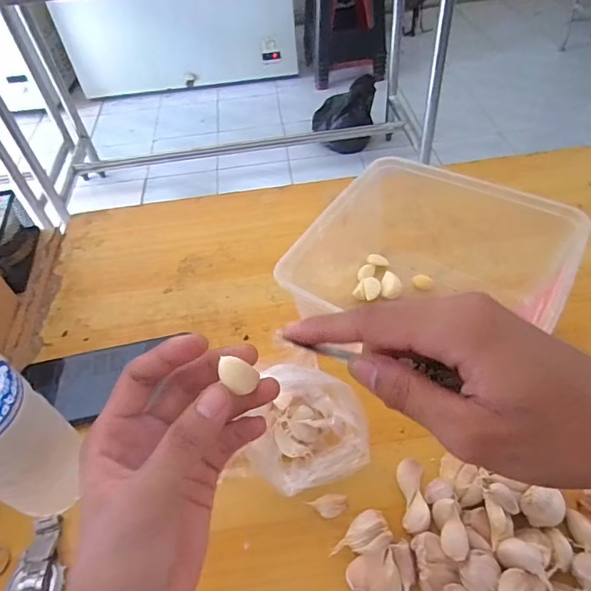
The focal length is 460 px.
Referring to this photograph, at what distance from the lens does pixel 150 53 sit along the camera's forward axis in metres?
2.248

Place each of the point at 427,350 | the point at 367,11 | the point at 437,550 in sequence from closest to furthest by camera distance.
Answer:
the point at 427,350
the point at 437,550
the point at 367,11

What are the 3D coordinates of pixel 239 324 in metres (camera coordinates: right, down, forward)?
(-0.056, 0.029, 0.455)

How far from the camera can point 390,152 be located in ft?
5.856

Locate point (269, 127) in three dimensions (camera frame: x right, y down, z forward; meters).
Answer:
(-0.119, -0.770, 2.084)

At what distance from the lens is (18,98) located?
7.236 ft

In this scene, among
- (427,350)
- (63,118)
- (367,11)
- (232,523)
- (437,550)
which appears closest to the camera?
(427,350)

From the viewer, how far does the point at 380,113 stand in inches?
76.69

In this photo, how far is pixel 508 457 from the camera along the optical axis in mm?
186

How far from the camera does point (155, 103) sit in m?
2.321

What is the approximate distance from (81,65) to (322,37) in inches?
47.37

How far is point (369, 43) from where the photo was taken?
87.24 inches

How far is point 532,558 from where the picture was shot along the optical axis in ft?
0.932

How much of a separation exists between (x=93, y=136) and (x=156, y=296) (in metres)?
1.965

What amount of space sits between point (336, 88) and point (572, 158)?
1.896m

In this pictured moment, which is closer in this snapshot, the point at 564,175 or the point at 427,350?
the point at 427,350

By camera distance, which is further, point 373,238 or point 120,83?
point 120,83

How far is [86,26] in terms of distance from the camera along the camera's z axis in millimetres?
2135

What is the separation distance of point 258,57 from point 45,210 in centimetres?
132.3

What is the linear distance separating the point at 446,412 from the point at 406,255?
0.318m

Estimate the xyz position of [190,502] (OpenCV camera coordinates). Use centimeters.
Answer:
(-5.8, 11.4, 25.0)

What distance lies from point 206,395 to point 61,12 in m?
2.520

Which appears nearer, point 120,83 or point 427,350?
point 427,350
